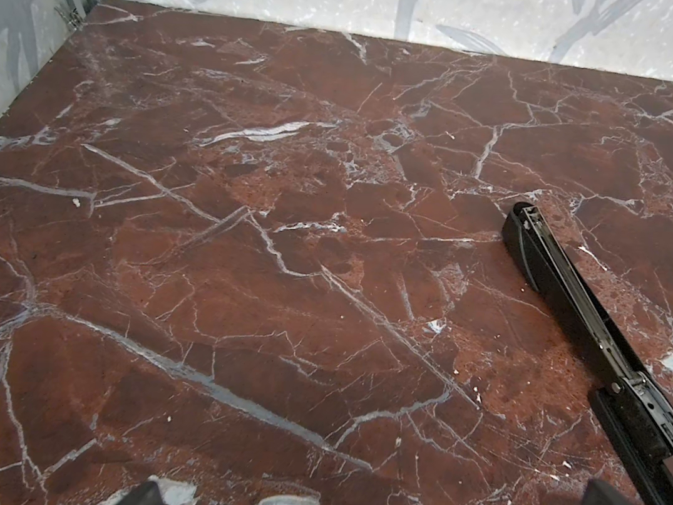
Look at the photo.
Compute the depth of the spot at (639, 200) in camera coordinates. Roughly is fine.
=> 37 cm
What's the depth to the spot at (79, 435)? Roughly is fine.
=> 24 cm
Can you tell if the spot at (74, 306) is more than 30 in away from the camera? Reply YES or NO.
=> NO
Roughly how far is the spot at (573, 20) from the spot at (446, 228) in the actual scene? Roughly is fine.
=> 36 cm
